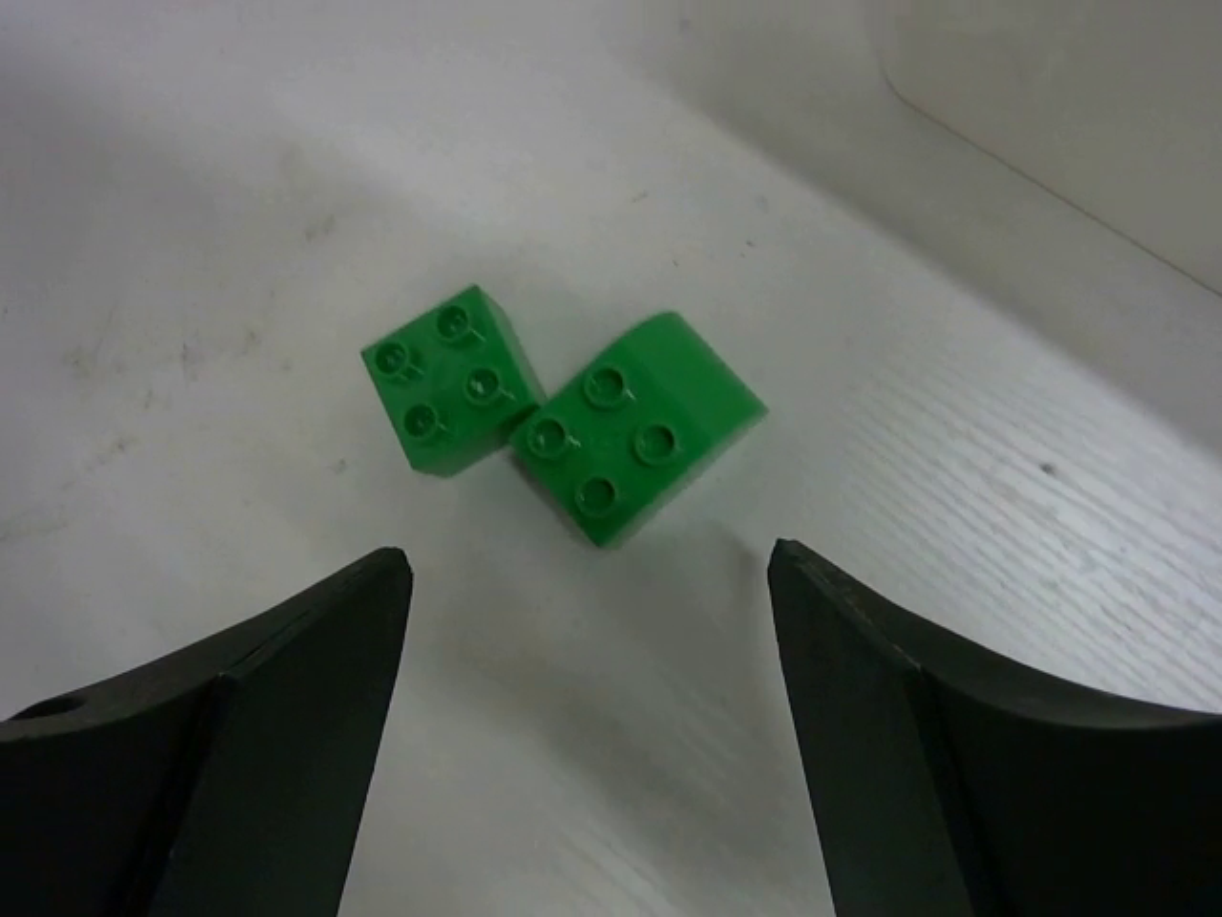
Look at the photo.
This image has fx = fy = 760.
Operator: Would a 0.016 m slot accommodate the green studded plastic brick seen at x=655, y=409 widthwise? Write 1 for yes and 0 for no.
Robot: 0
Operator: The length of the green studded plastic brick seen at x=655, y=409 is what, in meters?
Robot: Roughly 0.047 m.
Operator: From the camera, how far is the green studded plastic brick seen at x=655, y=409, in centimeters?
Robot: Around 15.5 cm.
